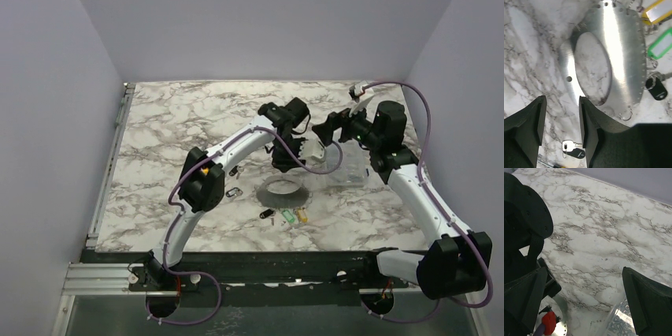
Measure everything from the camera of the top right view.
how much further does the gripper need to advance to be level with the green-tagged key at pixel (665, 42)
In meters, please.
0.085
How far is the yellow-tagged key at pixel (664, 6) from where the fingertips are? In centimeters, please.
17.0
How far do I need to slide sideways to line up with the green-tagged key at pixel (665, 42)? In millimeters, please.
140 right
